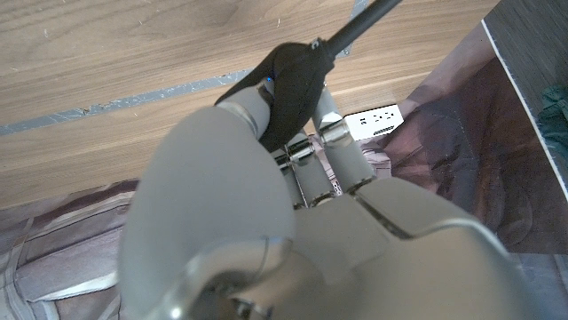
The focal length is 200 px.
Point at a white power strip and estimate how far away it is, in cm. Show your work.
Position in the image: (374, 123)
Endpoints: (371, 110), (377, 135)
Apparent size = √((377 − 371)² + (135 − 110)²) = 26 px
Actual size ≈ 6.4 cm
Depth = focal length × actual size ÷ apparent size = 200 × 6.4 ÷ 26 = 49.2 cm
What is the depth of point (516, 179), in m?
0.443
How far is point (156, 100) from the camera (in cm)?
29.0
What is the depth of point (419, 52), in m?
0.332
